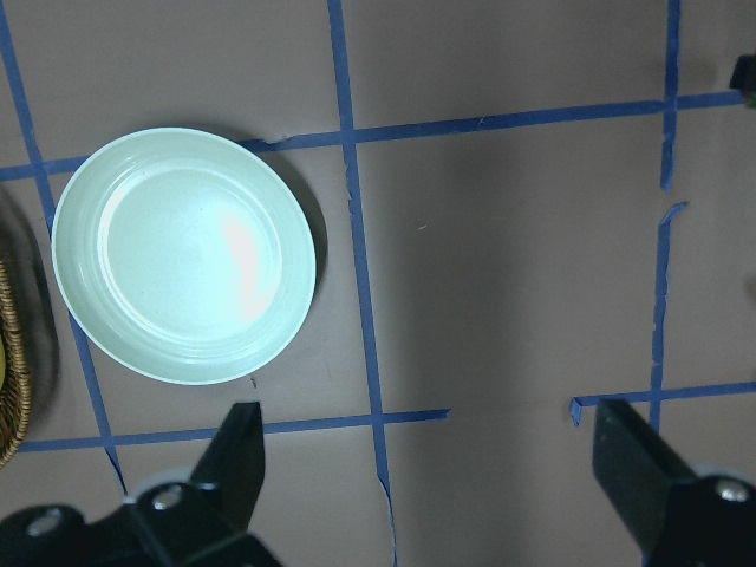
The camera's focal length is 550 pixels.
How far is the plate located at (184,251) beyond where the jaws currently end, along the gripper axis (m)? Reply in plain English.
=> 0.273m.
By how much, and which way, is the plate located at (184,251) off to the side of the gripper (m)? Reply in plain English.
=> It's 0.175m to the left.
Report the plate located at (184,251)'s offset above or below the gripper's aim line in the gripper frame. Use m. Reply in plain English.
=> 0.006m up in the tool frame.
